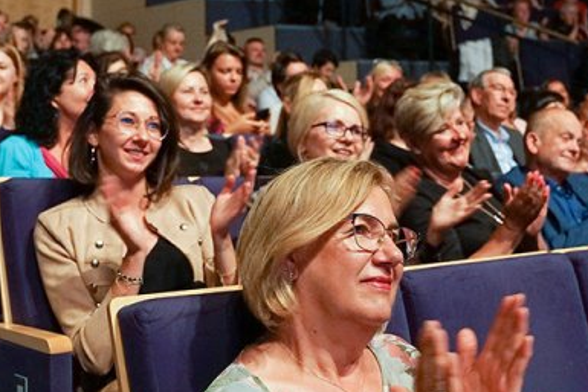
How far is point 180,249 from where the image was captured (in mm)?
1833

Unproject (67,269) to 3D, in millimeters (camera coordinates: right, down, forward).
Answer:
(-385, 124, 1775)

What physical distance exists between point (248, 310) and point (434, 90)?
1167 mm

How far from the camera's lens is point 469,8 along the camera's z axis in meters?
6.65

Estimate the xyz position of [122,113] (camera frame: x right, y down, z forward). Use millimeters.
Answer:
(-306, -149, 1853)

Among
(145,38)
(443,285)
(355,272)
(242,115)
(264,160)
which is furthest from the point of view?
(145,38)

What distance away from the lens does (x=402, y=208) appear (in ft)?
7.53

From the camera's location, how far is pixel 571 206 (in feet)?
8.91

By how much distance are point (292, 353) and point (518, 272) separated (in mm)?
676

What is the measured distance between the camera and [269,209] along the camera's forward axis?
4.08 feet

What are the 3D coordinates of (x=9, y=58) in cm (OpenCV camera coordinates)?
(-82, -40, 301)

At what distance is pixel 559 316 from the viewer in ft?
5.89

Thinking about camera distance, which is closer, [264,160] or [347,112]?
[347,112]

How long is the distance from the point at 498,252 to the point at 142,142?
0.74 m

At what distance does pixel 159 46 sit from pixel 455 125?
117 inches

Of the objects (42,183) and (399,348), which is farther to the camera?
(42,183)

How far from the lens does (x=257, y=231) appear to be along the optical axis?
1250 mm

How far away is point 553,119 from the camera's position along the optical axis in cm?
272

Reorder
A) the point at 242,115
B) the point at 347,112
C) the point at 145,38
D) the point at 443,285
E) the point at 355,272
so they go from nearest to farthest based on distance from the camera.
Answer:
the point at 355,272
the point at 443,285
the point at 347,112
the point at 242,115
the point at 145,38

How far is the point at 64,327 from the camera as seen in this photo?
1.79 metres

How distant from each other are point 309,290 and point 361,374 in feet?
0.45

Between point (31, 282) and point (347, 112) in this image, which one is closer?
point (31, 282)

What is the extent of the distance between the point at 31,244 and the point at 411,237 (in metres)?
0.79
